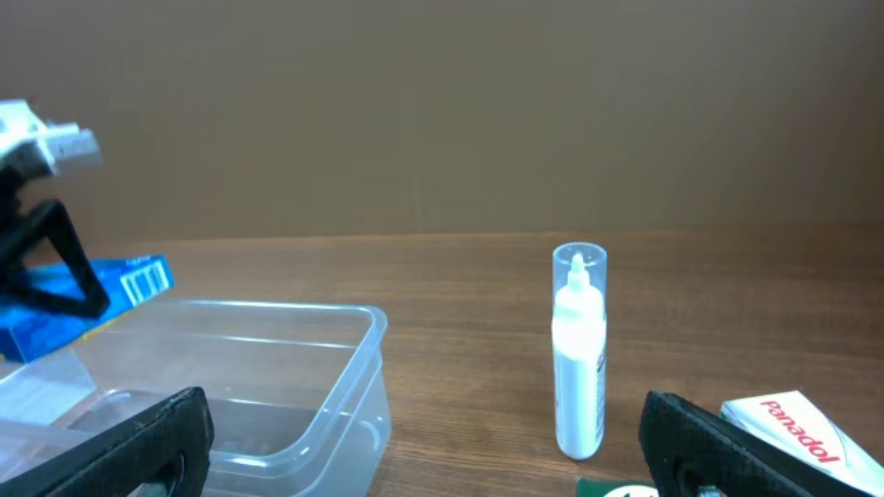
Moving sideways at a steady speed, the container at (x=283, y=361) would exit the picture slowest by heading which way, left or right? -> right
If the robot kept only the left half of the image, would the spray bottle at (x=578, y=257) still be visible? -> no
